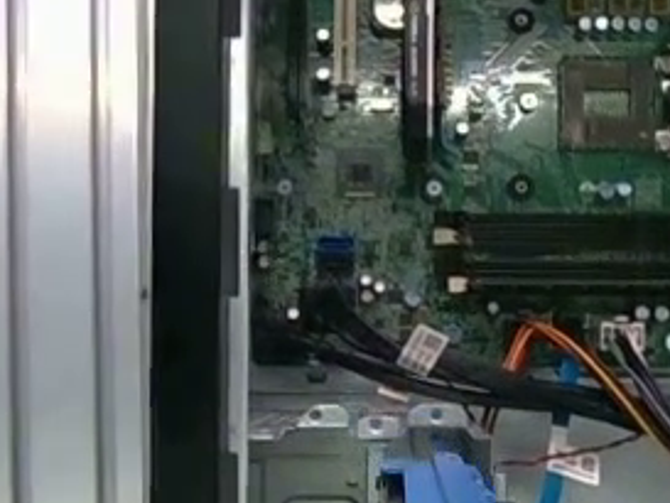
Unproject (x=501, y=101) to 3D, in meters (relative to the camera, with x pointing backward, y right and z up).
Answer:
(-0.438, 0.075, 0.066)

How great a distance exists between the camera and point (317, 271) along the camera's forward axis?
429 mm

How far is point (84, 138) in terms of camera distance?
46.8cm

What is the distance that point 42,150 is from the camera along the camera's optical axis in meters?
0.469

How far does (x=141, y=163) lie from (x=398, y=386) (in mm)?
173

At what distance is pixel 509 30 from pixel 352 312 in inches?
5.69

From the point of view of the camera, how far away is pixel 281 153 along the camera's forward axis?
44.0 centimetres

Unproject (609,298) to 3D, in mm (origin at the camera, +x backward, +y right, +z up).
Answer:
(-417, 119, -20)

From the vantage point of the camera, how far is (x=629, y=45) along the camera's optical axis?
0.437 metres

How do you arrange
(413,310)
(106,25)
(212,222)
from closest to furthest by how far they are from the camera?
(212,222) < (413,310) < (106,25)

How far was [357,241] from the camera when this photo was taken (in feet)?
1.421

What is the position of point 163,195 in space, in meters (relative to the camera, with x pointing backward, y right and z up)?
(-0.282, -0.048, 0.016)

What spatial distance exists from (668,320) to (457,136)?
12.3 cm

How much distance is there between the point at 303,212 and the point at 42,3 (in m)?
0.163

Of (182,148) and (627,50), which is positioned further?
(627,50)

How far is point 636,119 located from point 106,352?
0.262 m

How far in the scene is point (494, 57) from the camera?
44.1cm

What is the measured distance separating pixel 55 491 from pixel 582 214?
271mm

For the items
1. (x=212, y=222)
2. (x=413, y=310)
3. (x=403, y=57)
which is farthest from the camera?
(x=413, y=310)

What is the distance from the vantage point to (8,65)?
475 mm

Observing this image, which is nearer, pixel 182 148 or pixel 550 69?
pixel 182 148

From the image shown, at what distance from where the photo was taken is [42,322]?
0.460m
